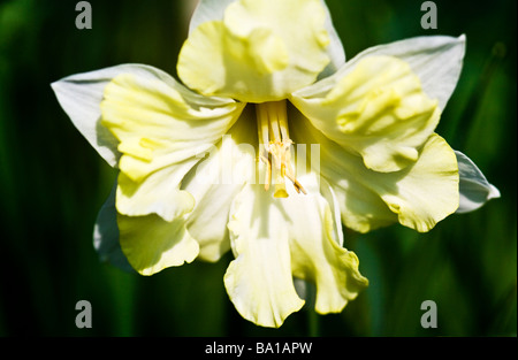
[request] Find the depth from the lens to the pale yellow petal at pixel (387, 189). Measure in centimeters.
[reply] Approximately 19.2 centimeters
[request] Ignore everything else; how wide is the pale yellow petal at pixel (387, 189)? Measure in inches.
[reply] Approximately 1.0 inches
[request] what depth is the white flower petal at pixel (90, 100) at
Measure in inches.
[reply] Approximately 7.1 inches
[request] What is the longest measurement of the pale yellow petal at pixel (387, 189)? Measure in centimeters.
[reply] Approximately 3.8 centimeters
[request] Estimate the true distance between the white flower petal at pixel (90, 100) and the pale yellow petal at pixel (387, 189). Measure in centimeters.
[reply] Approximately 6.7 centimeters
